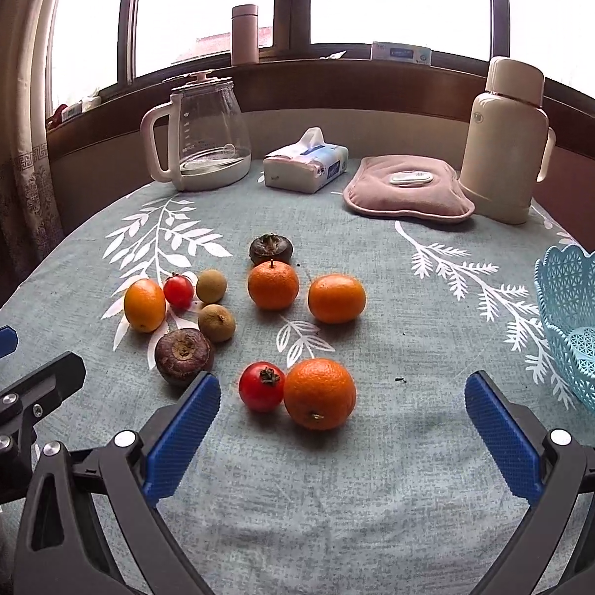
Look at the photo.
Q: Going by the picture alone, is the big round orange located at (319, 392) up or down from the pale blue basket located at (584, 292)? One word. Format: JSON
A: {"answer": "down"}
Q: Is the pale blue basket located at (584, 292) positioned on the right or on the left of the big round orange located at (319, 392), as seen in the image? Format: JSON
A: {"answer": "right"}
Q: If the tissue pack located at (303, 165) were pushed to the pale blue basket located at (584, 292), would it move closer to the viewer or farther from the viewer? Format: JSON
A: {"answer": "closer"}
Q: From the camera's view, to reach the tissue pack, which way must the pale blue basket located at (584, 292) travel horizontally? Format: JSON
A: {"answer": "left"}
